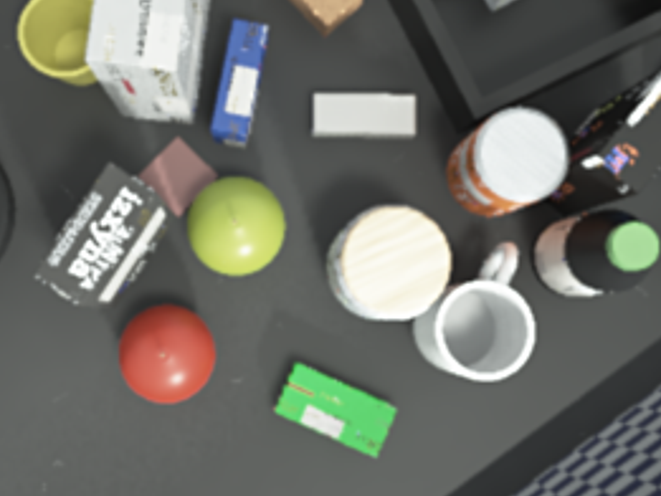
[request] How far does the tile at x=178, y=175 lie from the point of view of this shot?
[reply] 88.2 centimetres
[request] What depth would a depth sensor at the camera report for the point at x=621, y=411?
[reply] 178.5 centimetres
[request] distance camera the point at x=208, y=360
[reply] 83.1 centimetres
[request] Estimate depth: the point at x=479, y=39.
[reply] 90.6 centimetres
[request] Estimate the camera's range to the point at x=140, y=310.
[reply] 87.8 centimetres
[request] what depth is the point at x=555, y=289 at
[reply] 88.1 centimetres
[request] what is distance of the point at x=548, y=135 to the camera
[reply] 78.3 centimetres
